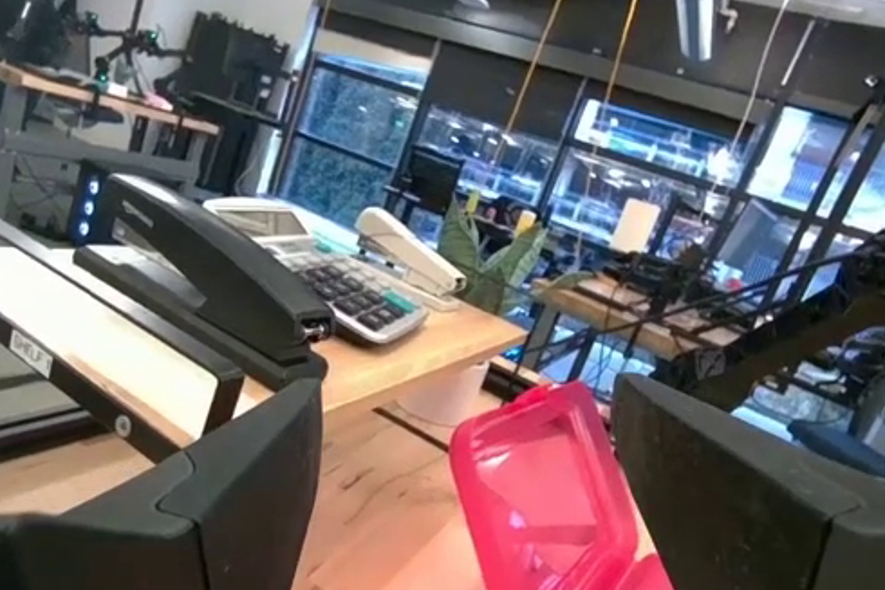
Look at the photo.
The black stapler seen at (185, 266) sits 0.23 m from the gripper's fingertips.
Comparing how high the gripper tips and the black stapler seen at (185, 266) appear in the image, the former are lower.
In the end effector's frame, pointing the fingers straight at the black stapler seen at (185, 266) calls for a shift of 0.13 m to the left and 0.03 m down.
